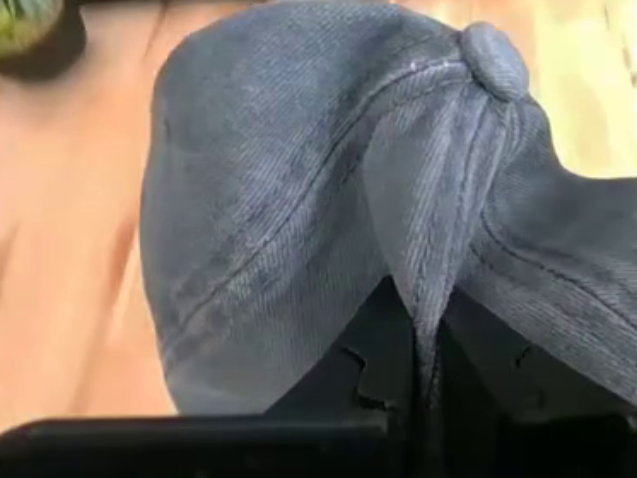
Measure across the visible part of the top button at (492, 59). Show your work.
Actual size ~ 1.9 cm
Endpoints: (471, 26), (520, 100)
Size in the image = sqrt((520 - 471)**2 + (100 - 26)**2) = 89 px
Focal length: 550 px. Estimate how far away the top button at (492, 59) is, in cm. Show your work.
Distance from the camera = focal length * actual size / size in the image = 550 * 1.9 / 89 = 11.7 cm
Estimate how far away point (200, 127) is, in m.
0.118
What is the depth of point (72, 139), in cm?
47.6
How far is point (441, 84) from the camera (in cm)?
10.9
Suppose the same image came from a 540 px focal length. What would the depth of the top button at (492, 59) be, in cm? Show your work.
Distance from the camera = focal length * actual size / size in the image = 540 * 1.9 / 89 = 11.5 cm
